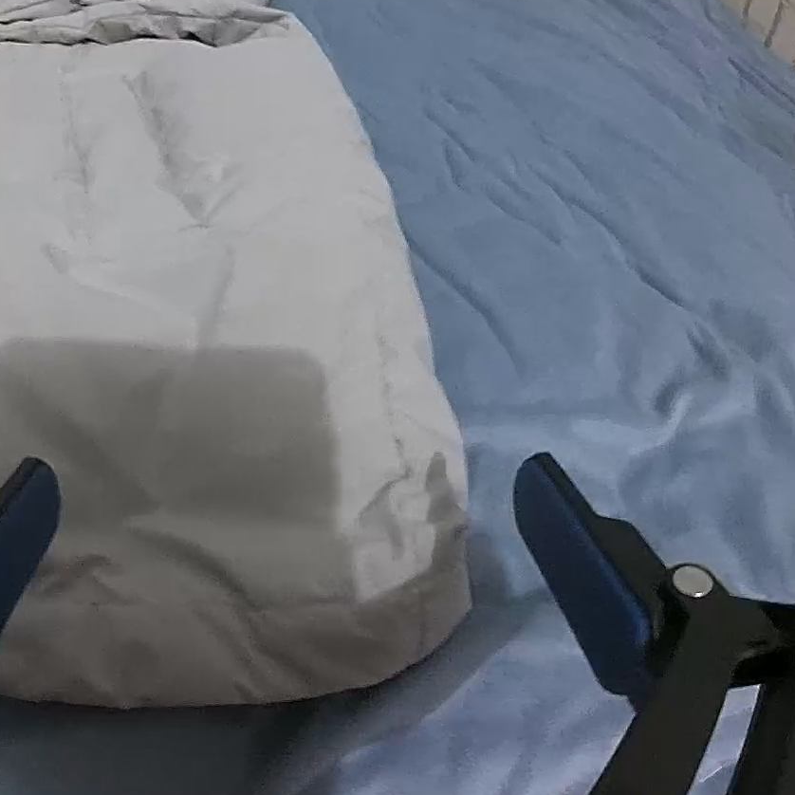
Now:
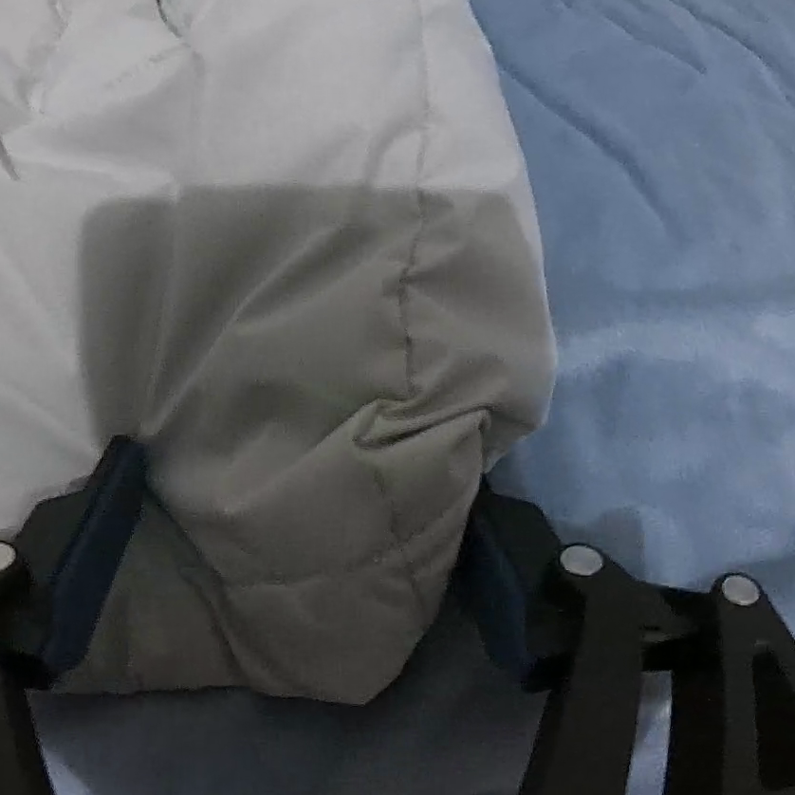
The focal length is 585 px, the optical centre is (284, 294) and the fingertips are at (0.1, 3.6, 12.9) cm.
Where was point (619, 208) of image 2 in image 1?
[480, 349]
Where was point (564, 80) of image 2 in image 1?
[446, 246]
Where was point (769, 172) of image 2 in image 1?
[601, 323]
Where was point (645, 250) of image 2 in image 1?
[496, 378]
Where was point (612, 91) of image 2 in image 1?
[485, 261]
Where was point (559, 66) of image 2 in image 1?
[444, 235]
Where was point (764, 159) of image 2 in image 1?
[598, 314]
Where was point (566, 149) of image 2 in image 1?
[445, 304]
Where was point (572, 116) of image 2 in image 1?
[452, 280]
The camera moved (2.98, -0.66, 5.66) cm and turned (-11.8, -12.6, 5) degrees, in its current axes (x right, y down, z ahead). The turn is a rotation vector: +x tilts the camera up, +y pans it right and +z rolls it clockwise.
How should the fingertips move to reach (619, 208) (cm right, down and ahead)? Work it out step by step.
Match in image 1: (480, 349)
Lens distortion: too large to triangulate
Estimated depth ≈ 14.5 cm
Right of the camera ≈ 9.5 cm
Down from the camera ≈ -2.4 cm
Offset = (right, down, depth) − fingertips = (9.5, -2.4, 14.5) − (0.1, 3.6, 12.9) = (9.4, -6.0, 1.6) cm
If I closed now, would that point be between the fingertips? no
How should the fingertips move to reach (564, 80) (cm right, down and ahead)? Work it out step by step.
Match in image 1: (446, 246)
Lens distortion: too large to triangulate
Estimated depth ≈ 18.0 cm
Right of the camera ≈ 9.9 cm
Down from the camera ≈ -7.6 cm
Offset = (right, down, depth) − fingertips = (9.9, -7.6, 18.0) − (0.1, 3.6, 12.9) = (9.8, -11.2, 5.1) cm
If I closed now, would that point be between the fingertips? no
